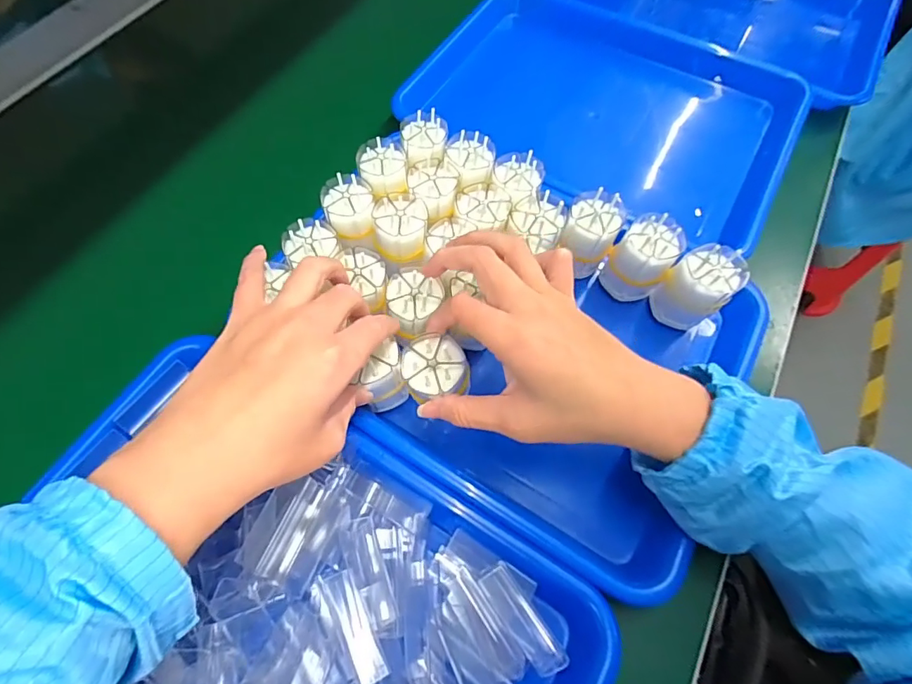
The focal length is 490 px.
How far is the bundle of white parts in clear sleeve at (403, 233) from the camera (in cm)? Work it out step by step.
Edge pixels: (401, 196), (401, 264)
True span ≈ 5.0 cm
Span in the image = 264 - 196 = 68 px
Distance = focal length * true span / span in the image = 490 * 5.0 / 68 = 36.0 cm
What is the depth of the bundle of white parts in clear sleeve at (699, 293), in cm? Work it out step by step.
Edge pixels: (660, 323), (735, 250)
True span ≈ 7.4 cm
Span in the image = sqrt((735 - 660)^2 + (323 - 250)^2) = 105 px
Distance = focal length * true span / span in the image = 490 * 7.4 / 105 = 34.5 cm
